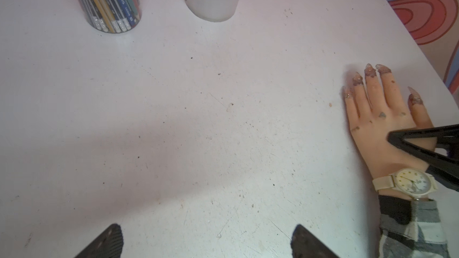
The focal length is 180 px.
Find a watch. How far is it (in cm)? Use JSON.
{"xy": [409, 180], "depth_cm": 22.4}
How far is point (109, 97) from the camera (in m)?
0.240
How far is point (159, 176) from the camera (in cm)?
22.1
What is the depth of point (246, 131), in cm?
26.1
